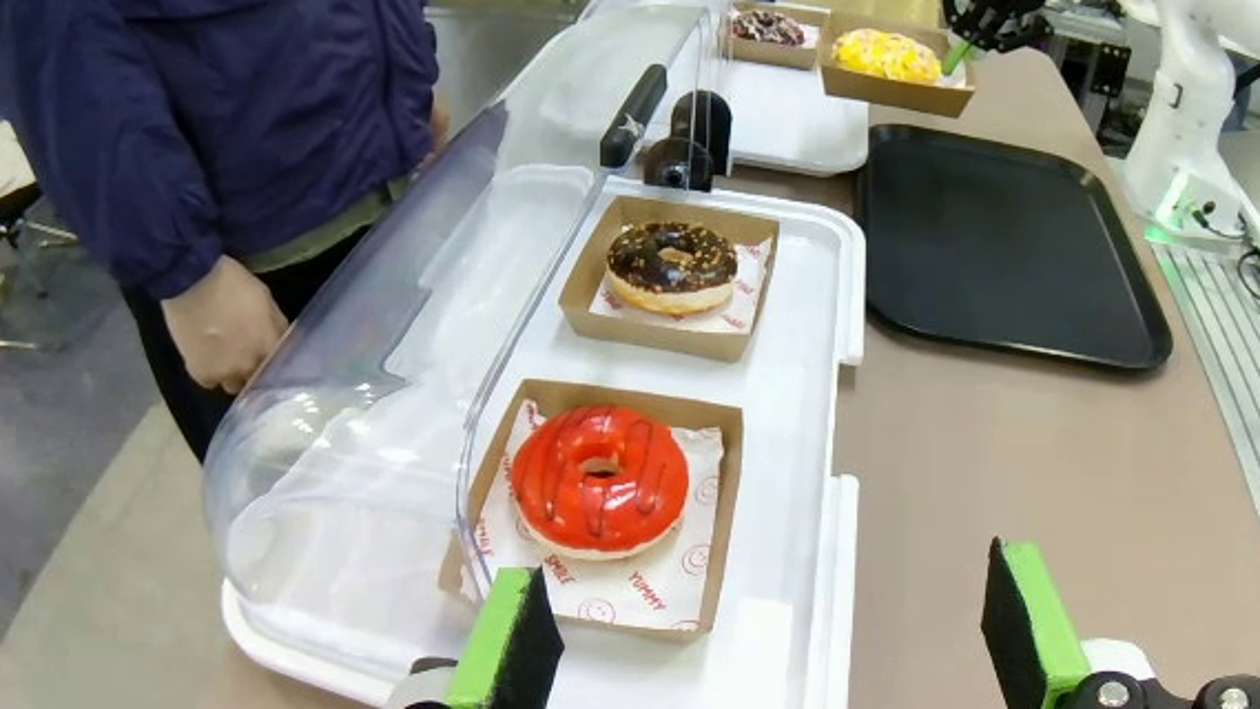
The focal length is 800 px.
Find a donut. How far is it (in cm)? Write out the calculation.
Pixel: (601, 473)
Edges: (512, 483), (687, 483)
Size in the image = 687 - 512 = 175 px
Real size ≈ 9.2 cm
Distance = focal length * real size / size in the image = 800 * 9.2 / 175 = 42.1 cm
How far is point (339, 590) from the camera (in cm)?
37.9
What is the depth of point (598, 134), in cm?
38.1
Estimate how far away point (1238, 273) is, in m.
0.93
